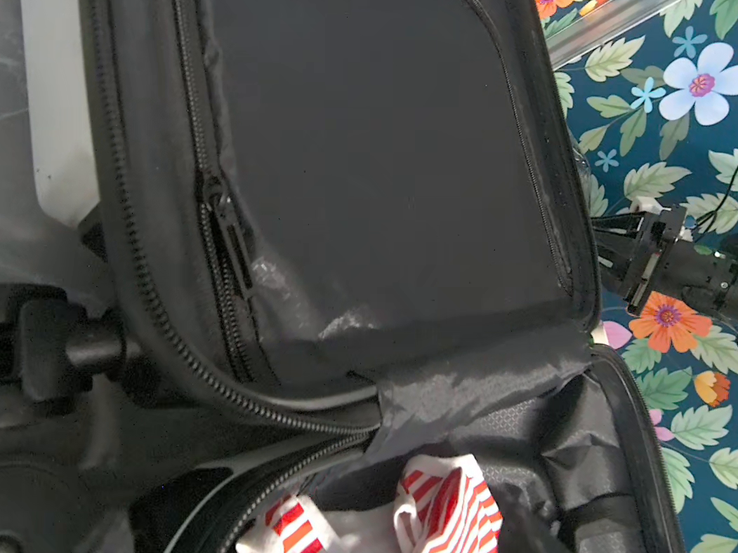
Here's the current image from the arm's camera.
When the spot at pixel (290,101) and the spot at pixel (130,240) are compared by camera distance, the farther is the spot at pixel (290,101).
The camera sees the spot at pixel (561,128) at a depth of 39.1 centimetres.
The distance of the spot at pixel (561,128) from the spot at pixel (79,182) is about 35.5 centimetres.
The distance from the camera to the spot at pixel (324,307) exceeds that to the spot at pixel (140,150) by 5.7 centimetres.
